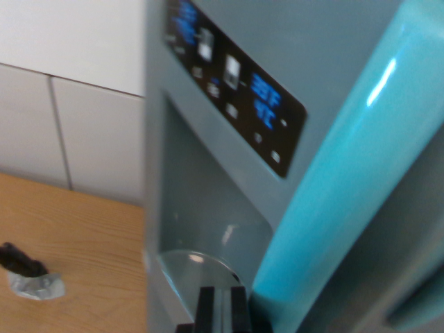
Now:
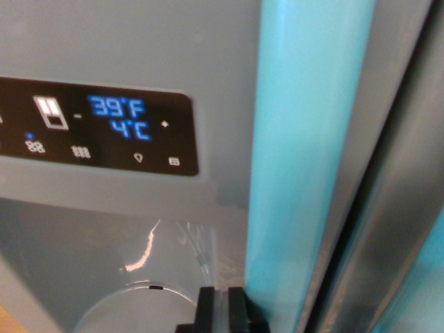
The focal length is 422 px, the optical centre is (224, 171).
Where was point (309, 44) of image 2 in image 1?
out of view
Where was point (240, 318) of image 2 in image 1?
on the gripper
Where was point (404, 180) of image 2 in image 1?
out of view
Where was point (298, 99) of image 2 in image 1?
out of view
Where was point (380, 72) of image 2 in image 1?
out of view
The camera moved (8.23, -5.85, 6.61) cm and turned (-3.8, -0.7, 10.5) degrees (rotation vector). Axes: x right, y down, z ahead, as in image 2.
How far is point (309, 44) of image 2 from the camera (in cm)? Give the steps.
In image 1: out of view, so can't triangulate
Estimated depth ≈ 9.4 cm
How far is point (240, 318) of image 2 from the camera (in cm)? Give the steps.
In image 1: it moves with the camera, so can't triangulate
Estimated depth ≈ 12.4 cm
